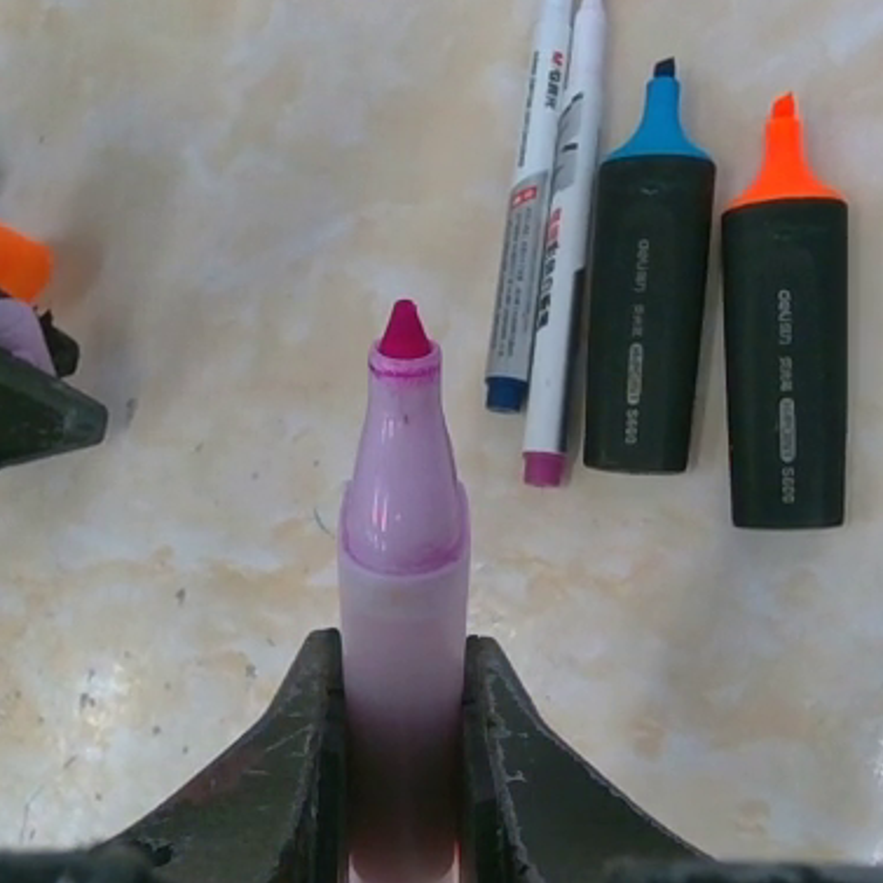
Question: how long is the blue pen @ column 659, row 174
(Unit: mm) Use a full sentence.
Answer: The span of the blue pen @ column 659, row 174 along its longest direction is 100 millimeters.

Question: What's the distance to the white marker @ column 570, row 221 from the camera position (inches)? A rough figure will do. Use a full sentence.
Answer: The estimated depth of the white marker @ column 570, row 221 from the camera is 10 inches.

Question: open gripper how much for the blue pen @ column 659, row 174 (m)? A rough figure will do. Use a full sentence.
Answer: The blue pen @ column 659, row 174 is approximately 0.03 meters in width.

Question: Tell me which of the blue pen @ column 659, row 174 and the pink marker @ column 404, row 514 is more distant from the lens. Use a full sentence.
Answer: Between the pink marker @ column 404, row 514 and the blue pen @ column 659, row 174, the one that lies farther from the camera is the blue pen.

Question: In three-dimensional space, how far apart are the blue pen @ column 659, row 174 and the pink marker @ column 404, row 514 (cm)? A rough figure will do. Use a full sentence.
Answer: The straight-line distance between the blue pen @ column 659, row 174 and the pink marker @ column 404, row 514 is 17 centimeters.

